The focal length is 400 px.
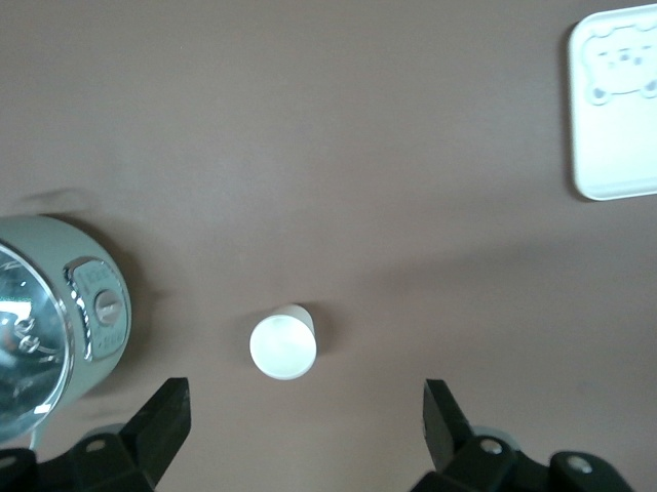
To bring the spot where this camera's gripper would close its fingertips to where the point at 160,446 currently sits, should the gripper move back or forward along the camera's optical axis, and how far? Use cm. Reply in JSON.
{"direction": "back", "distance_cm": 3.9}

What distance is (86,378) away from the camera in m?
0.452

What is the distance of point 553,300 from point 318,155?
36.6 cm

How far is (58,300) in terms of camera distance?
1.322ft

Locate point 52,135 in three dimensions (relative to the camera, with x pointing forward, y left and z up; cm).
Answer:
(51.3, 36.3, 15.0)

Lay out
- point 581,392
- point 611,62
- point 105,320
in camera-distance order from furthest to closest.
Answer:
point 581,392
point 611,62
point 105,320

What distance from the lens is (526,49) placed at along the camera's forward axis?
19.02 inches

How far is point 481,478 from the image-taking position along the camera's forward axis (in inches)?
3.63

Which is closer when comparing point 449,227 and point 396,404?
point 449,227

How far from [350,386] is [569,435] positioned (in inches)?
12.44

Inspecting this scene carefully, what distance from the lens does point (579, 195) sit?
0.507 meters

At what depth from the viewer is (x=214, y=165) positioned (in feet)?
1.686

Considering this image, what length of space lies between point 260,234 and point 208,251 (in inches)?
2.90

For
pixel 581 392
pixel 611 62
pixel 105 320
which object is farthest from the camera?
pixel 581 392

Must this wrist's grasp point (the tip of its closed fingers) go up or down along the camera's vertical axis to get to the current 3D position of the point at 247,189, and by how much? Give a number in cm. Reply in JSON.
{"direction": "up", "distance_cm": 14.2}

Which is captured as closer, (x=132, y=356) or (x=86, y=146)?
(x=86, y=146)

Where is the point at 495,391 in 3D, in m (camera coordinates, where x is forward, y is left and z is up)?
(0.548, -0.227, -0.195)

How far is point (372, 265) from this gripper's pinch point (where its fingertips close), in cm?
37.2

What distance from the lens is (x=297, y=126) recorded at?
504 mm

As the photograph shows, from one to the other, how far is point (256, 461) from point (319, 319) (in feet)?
0.775

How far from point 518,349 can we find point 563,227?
17.3 cm

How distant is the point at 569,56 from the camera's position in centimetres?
48.2

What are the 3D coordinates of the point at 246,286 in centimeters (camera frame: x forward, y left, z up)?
(53.7, 11.4, -4.9)

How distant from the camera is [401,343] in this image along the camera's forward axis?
54.2 centimetres

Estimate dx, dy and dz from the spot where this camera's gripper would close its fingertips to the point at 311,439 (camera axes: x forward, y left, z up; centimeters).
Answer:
(40.3, 1.9, -20.8)

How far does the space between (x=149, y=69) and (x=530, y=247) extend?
0.540 meters

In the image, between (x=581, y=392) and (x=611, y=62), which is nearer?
(x=611, y=62)
